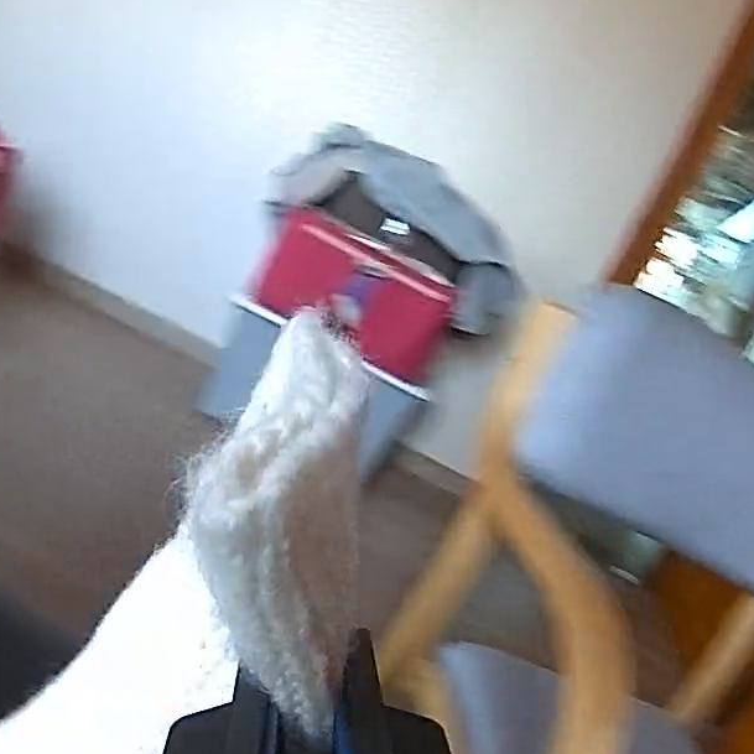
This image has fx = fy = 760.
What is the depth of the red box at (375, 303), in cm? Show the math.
True size ~ 45.9 cm
Opposite edges: (272, 249), (439, 338)
Size in the image = sqrt((439 - 272)**2 + (338 - 249)**2) = 189 px
Distance from the camera = focal length * true size / size in the image = 760 * 45.9 / 189 = 184.6 cm
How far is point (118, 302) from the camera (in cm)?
226.8
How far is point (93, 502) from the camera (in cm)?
141.7
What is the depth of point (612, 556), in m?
2.684
